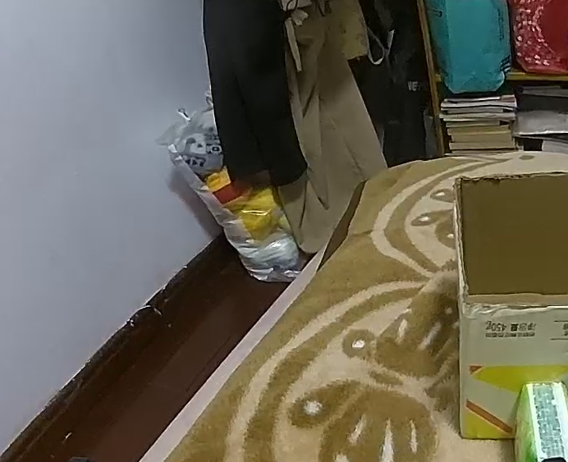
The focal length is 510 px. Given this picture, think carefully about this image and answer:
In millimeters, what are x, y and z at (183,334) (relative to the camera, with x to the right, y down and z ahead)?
(-261, 261, 1272)

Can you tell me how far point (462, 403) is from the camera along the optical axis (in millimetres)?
266

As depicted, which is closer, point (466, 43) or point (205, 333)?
point (466, 43)

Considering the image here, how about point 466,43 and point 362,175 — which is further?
point 362,175

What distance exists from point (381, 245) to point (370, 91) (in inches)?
32.65

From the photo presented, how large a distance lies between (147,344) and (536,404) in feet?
3.62

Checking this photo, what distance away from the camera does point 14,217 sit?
0.92 meters

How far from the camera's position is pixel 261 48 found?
3.553ft

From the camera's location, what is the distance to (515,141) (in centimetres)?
120.6

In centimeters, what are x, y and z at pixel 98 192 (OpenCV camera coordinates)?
(-41.8, -9.8, 109.7)

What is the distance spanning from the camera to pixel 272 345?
16.89 inches

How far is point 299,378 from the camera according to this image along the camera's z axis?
37.6cm

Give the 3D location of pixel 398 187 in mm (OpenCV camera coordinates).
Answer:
(155, -62, 683)

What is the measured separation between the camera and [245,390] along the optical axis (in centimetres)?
38.5

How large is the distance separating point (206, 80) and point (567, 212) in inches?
46.44

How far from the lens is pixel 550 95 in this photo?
114.5cm

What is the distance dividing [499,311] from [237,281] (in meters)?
1.25

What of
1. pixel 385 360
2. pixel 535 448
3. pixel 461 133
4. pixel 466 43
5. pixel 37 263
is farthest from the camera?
pixel 461 133

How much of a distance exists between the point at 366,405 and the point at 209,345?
918 mm

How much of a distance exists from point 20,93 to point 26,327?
0.48m

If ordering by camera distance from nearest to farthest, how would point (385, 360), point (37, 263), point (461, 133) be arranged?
point (385, 360) < point (37, 263) < point (461, 133)

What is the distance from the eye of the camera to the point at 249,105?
1.13 meters

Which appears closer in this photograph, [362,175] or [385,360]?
[385,360]
